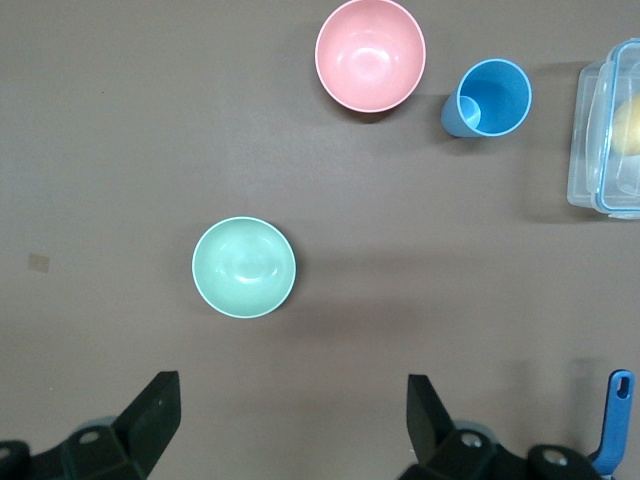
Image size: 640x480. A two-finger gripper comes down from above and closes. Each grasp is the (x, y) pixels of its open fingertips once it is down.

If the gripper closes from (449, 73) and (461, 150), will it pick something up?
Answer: No

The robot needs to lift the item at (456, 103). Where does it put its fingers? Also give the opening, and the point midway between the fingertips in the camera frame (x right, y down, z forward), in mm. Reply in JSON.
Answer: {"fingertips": [[450, 84], [479, 144]], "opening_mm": 90, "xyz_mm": [192, -172, 520]}

